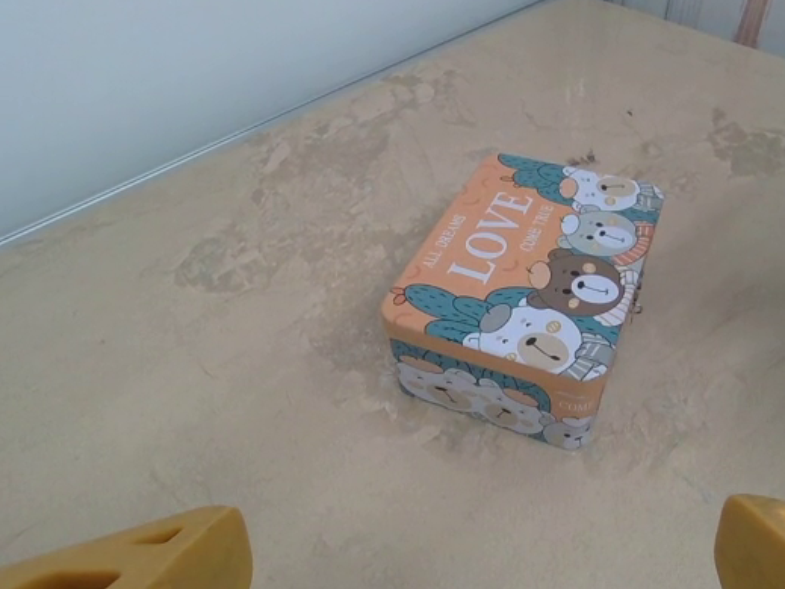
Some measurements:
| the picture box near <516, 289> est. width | 12.8 cm |
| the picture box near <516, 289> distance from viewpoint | 33.7 cm |
